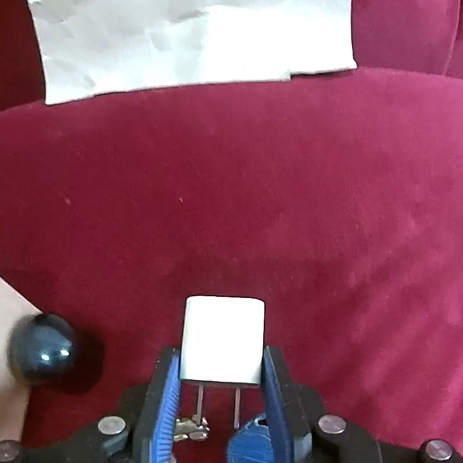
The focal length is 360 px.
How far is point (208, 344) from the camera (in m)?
0.116
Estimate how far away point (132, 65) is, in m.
0.294
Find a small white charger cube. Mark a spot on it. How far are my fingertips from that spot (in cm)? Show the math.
Where the fingertips would meet: at (225, 363), depth ≈ 12.9 cm
Small white charger cube: at (223, 329), depth ≈ 11.7 cm
Ahead = object depth - fingertip depth = 11.7 - 12.9 = -1.2 cm
Right of the fingertips ≈ -0.1 cm
Down from the fingertips ≈ -1.5 cm
Straight-line distance = √(ahead² + right² + down²) = √((-1.2)² + (-0.1)² + (-1.5)²) = 1.9 cm
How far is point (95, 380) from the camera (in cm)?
17.3
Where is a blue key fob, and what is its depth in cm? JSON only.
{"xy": [249, 452], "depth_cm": 14.5}
